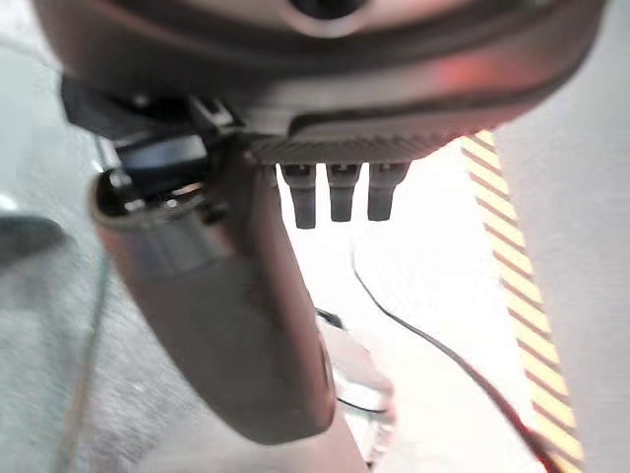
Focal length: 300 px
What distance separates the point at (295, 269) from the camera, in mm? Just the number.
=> 87
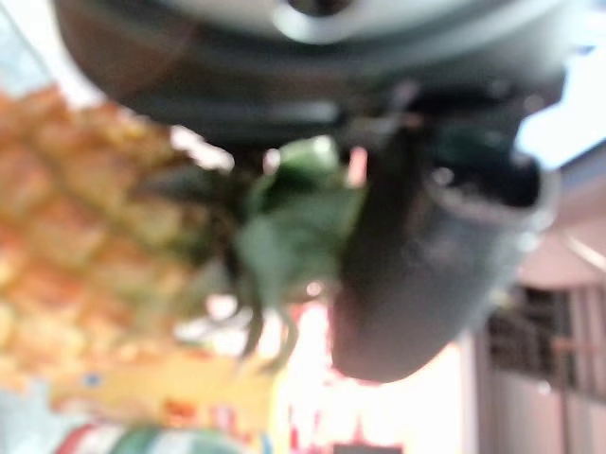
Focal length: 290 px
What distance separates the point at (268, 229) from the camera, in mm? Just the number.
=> 81
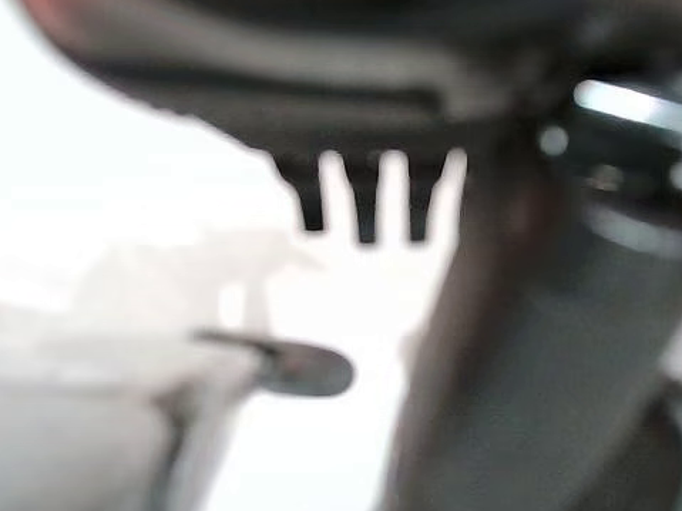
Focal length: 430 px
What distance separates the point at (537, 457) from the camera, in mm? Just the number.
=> 67
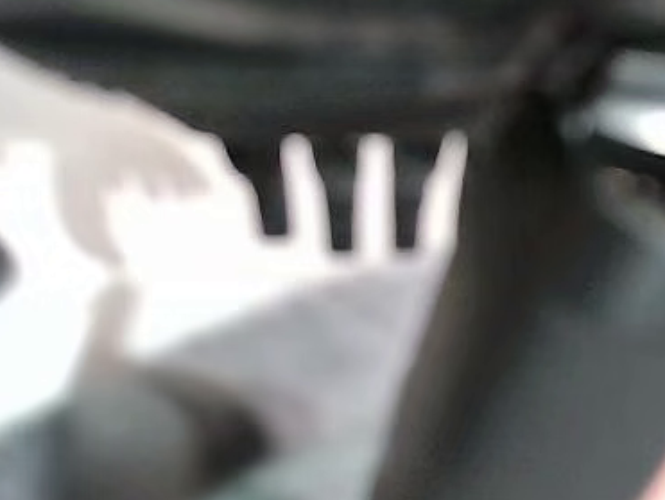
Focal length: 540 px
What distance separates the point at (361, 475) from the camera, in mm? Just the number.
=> 185
